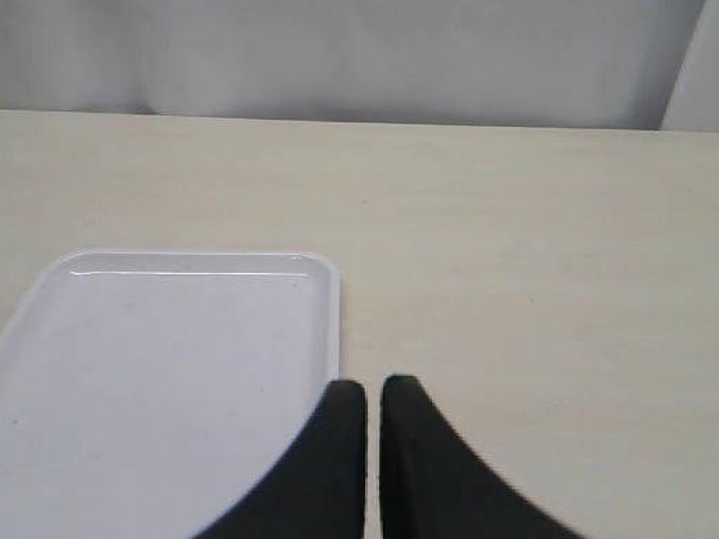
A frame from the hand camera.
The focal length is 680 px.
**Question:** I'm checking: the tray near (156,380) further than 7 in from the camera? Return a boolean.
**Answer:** true

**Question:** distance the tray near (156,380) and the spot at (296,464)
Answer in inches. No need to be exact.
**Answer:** about 13 in

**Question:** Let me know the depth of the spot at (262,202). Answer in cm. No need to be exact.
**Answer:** about 56 cm

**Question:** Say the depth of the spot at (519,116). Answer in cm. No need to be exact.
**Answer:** about 71 cm

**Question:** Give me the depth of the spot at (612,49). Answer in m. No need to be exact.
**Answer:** about 0.67 m

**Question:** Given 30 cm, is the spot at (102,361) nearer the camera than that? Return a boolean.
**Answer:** false

